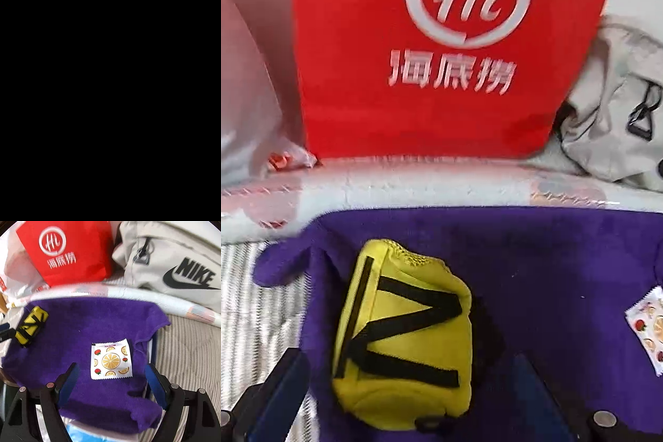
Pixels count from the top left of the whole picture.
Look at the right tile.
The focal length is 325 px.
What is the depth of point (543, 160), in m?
0.319
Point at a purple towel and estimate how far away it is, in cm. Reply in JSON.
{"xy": [565, 282], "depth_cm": 23.1}
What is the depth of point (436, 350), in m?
0.164
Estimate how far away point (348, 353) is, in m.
0.154
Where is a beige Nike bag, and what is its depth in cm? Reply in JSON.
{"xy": [655, 139], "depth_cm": 24.4}
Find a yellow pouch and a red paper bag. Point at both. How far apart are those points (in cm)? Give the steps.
Yellow pouch: at (404, 342), depth: about 16.4 cm
Red paper bag: at (449, 34), depth: about 17.7 cm
Offset in the image plane: about 20.0 cm
Depth offset = 17.7 - 16.4 = 1.3 cm
Total distance = sqrt(offset in the image plane^2 + depth offset^2) = sqrt(20.0^2 + 1.3^2) = 20.0 cm
